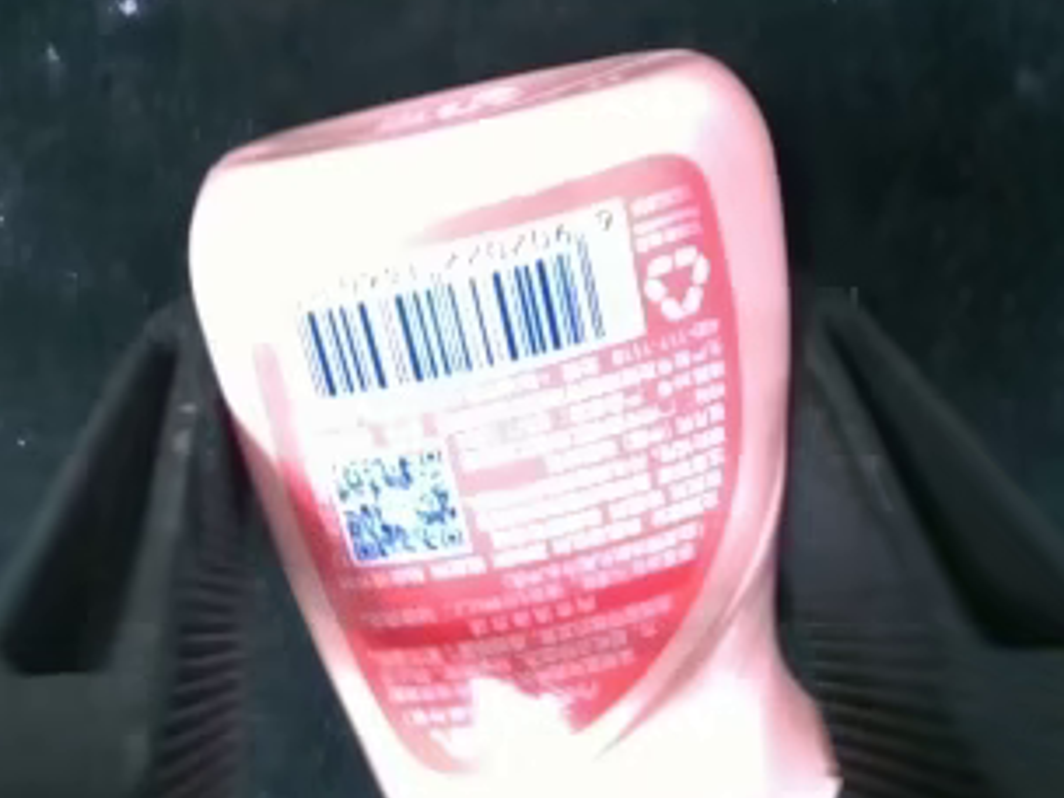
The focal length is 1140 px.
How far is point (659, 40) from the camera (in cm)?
11.2
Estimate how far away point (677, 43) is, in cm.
11.2
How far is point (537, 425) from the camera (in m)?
0.093
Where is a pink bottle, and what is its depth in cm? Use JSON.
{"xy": [488, 267], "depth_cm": 9.1}
